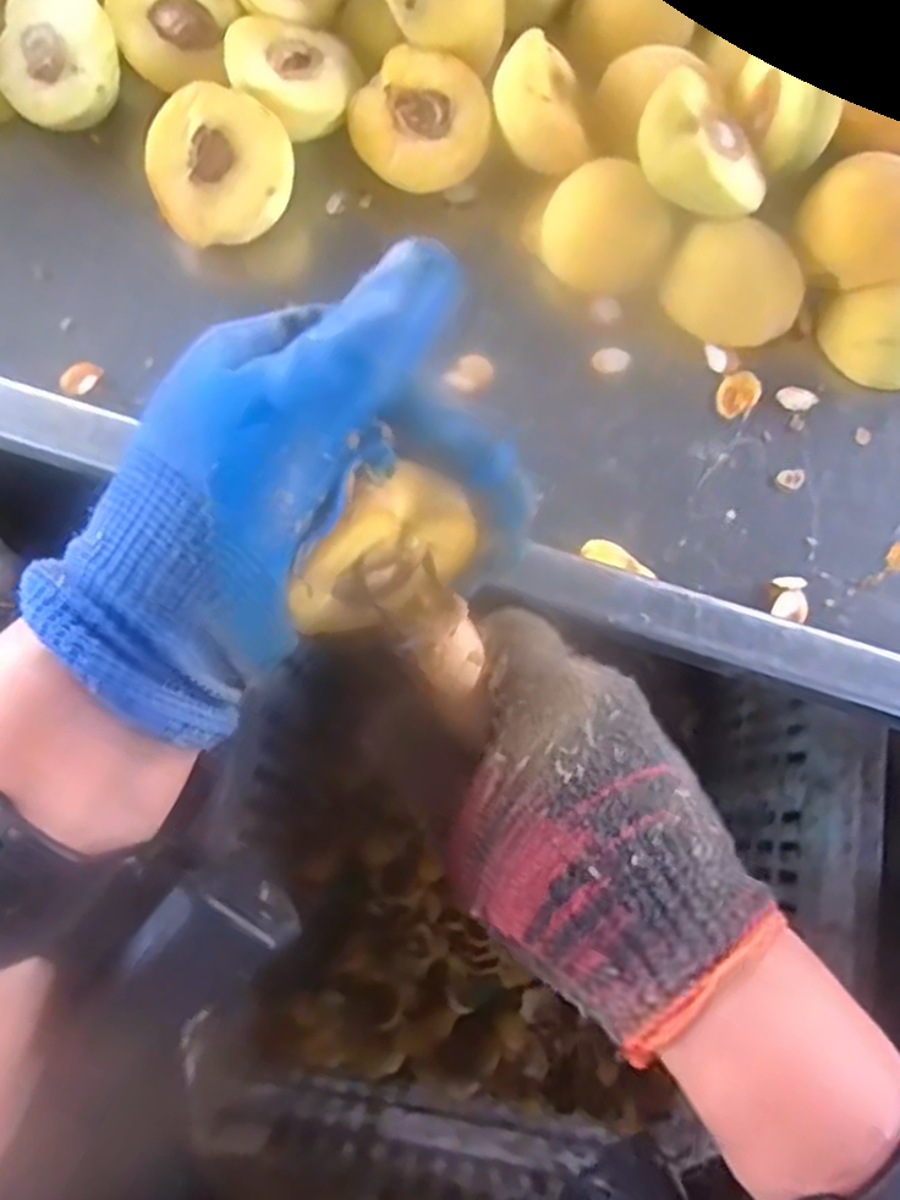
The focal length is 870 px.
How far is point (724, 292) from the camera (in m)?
0.357
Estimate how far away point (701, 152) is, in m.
0.352
